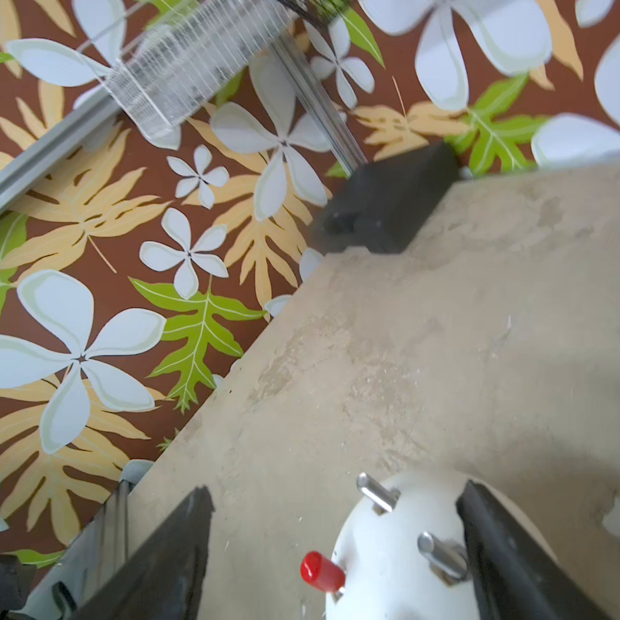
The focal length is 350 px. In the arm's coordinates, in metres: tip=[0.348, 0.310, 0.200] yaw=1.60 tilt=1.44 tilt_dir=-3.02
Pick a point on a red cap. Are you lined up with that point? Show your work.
Red cap: pixel (324, 575)
Where the gripper would land, going straight down: (457, 599)
Gap right in the picture ≈ -0.052 m
Gap up in the picture ≈ 0.012 m
Picture right, in the arm's axes = (cos(yaw), sin(yaw)) = (cos(1.60), sin(1.60)) = (-0.029, 1.000)
Picture up, in the arm's axes = (-sin(yaw), cos(yaw)) = (-1.000, -0.029)
Move = gap right * picture right + gap up * picture up = -0.052 * (-0.029, 1.000) + 0.012 * (-1.000, -0.029) = (-0.010, -0.052) m
Target = tip + move = (0.348, 0.310) + (-0.010, -0.052) = (0.338, 0.258) m
Distance to move = sqrt((-0.010)^2 + (-0.052)^2) = 0.053 m
Lined up (within 0.02 m)? 0.053 >= 0.02, so no
